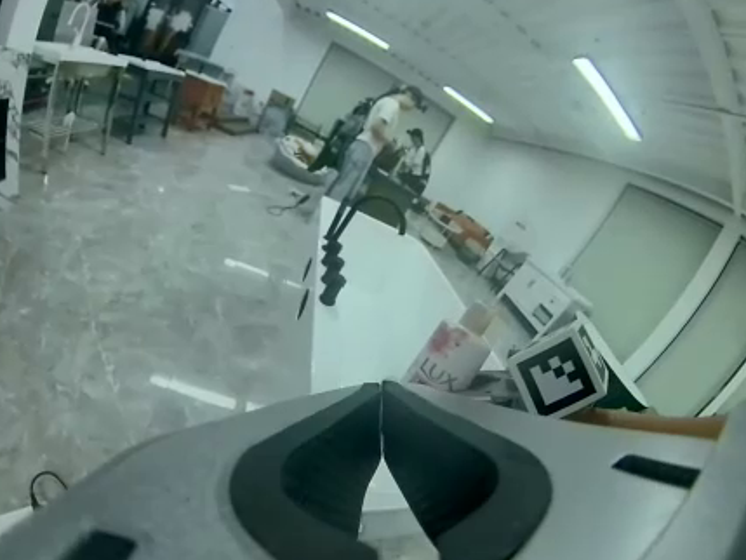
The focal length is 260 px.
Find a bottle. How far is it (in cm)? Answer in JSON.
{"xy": [454, 353], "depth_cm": 26.3}
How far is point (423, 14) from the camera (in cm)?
284.0
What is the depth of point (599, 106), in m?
2.359
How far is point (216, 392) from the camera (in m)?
0.845
